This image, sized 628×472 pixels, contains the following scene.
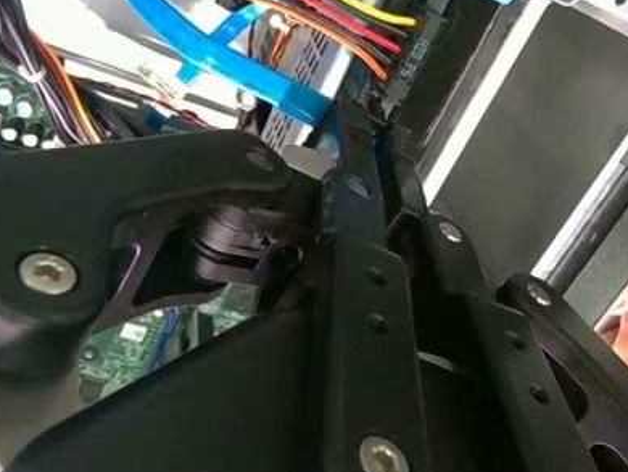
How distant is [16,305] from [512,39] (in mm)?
141

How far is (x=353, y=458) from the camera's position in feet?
0.218

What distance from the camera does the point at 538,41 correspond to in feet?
0.844

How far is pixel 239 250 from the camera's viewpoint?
116mm

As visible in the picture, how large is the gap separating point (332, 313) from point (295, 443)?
18 mm

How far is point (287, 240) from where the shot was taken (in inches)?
4.64

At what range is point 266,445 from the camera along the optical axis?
0.072 m

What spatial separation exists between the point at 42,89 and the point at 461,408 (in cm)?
20.7

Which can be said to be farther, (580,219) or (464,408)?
(580,219)

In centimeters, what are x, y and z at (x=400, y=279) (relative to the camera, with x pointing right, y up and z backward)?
(1.3, -0.6, -9.7)

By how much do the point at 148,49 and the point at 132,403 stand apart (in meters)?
0.269

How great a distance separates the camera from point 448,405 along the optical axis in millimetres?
90

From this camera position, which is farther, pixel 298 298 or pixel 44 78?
pixel 44 78

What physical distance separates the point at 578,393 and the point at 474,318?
1.04 inches

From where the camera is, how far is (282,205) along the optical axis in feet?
0.387

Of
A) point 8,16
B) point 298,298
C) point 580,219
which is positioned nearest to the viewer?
point 298,298

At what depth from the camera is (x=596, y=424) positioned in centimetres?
10.5

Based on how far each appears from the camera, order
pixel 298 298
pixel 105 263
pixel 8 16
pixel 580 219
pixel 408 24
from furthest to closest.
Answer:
pixel 8 16, pixel 580 219, pixel 408 24, pixel 298 298, pixel 105 263

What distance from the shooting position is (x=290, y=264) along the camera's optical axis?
0.120 meters

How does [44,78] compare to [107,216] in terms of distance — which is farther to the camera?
[44,78]

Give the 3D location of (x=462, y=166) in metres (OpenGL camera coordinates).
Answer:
(0.069, 0.032, -0.292)

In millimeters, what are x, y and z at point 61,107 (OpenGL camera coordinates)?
(-98, 50, -245)
